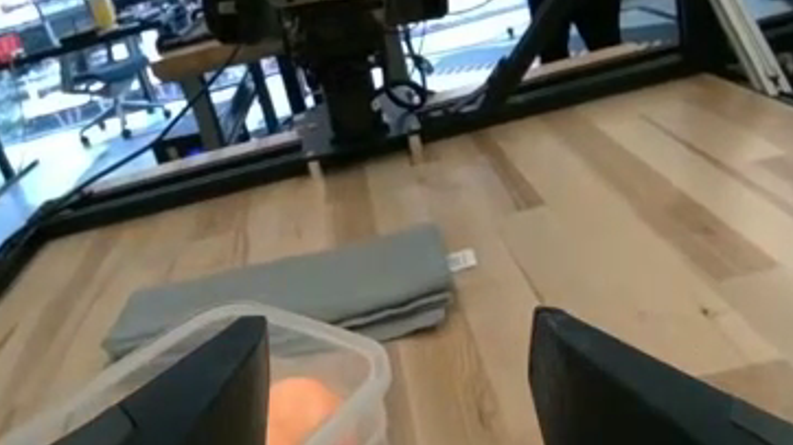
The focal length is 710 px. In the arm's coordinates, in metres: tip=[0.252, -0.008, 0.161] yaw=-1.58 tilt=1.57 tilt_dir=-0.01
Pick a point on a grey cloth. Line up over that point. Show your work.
Grey cloth: pixel (373, 288)
Spot straight below the gripper: below the picture
Gap right in the picture ≈ -0.020 m
Gap up in the picture ≈ 0.336 m
Picture right, in the arm's axes = (cos(yaw), sin(yaw)) = (cos(-1.58), sin(-1.58)) = (-0.009, -1.000)
Picture up, in the arm's axes = (-sin(yaw), cos(yaw)) = (1.000, -0.009)
Move = gap right × picture right + gap up × picture up = -0.020 × (-0.009, -1.000) + 0.336 × (1.000, -0.009) = (0.336, 0.017) m
Target = tip + move = (0.252, -0.008) + (0.336, 0.017) = (0.588, 0.009) m
Distance to move = √(0.336² + 0.017²) = 0.336 m
Lined up to begin with (within 0.02 m)? 0.336 ≥ 0.02, so no
